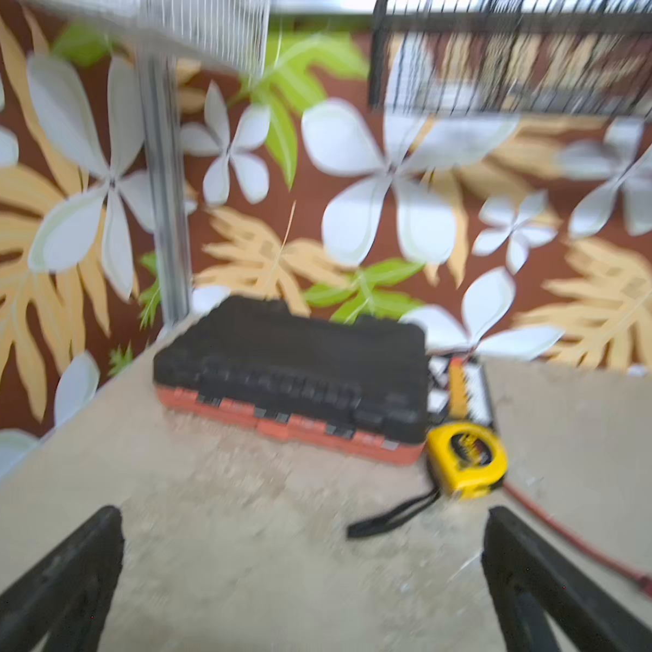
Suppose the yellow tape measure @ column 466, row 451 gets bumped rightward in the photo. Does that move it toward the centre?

No

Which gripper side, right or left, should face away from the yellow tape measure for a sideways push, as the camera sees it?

Left

